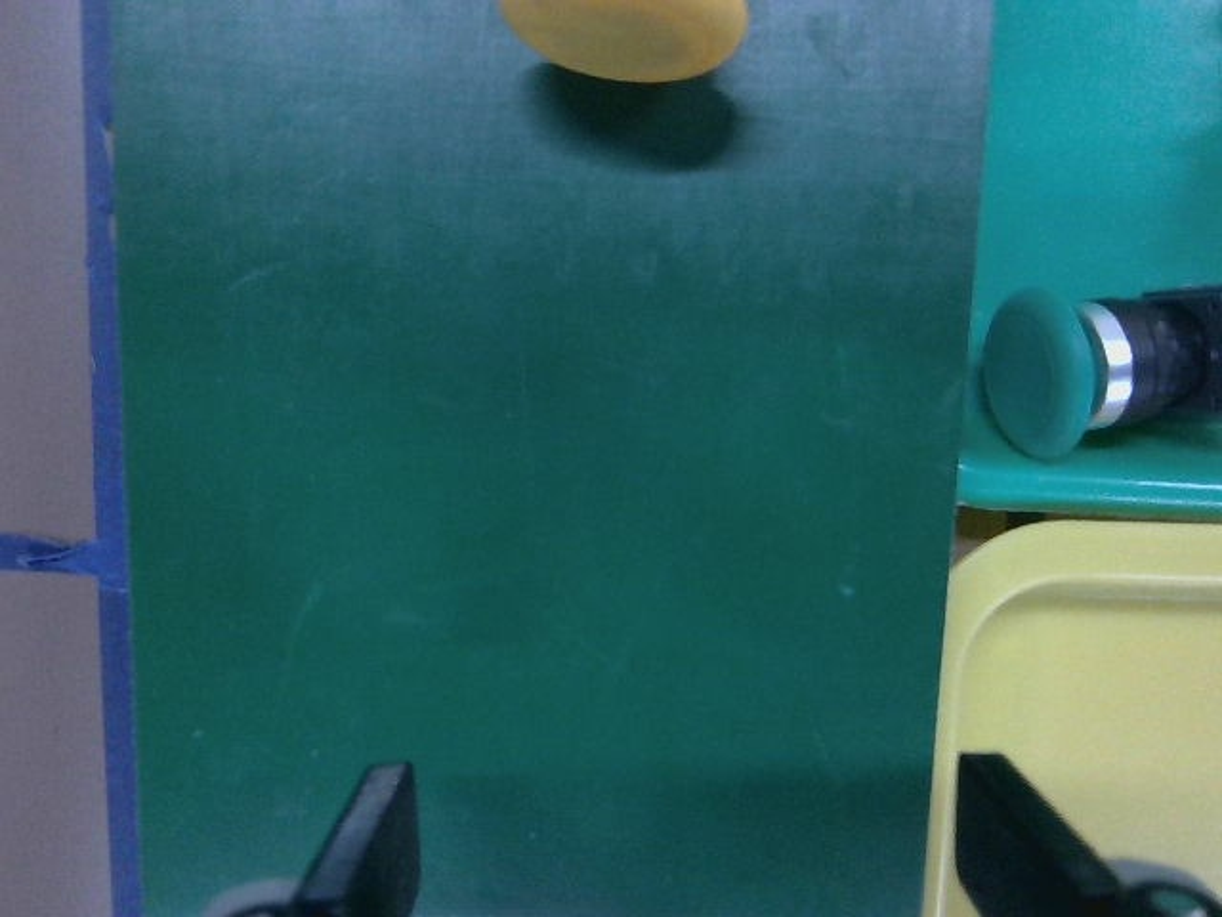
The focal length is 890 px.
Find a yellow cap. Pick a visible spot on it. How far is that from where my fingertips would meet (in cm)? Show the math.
Where the fingertips would meet: at (680, 778), depth ~ 16.0 cm
Yellow cap: at (621, 37), depth ~ 13.4 cm
Forward = object depth - fingertip depth = 13.4 - 16.0 = -2.6 cm
Right of the fingertips ~ -1.1 cm
Down from the fingertips ~ -12.1 cm
Total distance = sqrt(forward**2 + right**2 + down**2) = sqrt((-2.6)**2 + (-1.1)**2 + (-12.1)**2) = 12.4 cm
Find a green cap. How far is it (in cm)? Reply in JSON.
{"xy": [1039, 373], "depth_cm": 19.8}
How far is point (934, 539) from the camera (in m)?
0.16
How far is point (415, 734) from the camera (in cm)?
16.5
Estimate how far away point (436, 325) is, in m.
0.16
